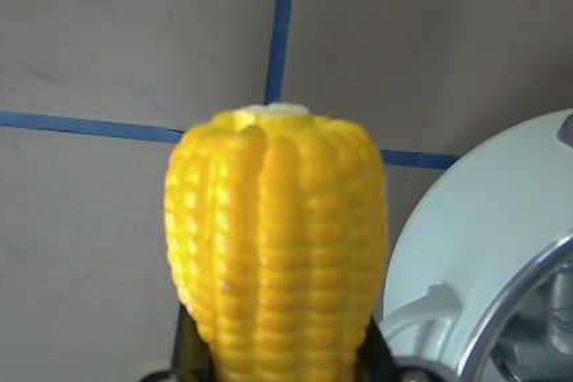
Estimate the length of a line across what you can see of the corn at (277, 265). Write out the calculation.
Actual size ≈ 4.8 cm
Endpoints: (170, 265), (384, 265)
Size in the image = 384 − 170 = 214 px
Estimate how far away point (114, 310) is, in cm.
42.0
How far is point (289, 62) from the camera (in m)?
0.38
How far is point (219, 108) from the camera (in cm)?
38.7
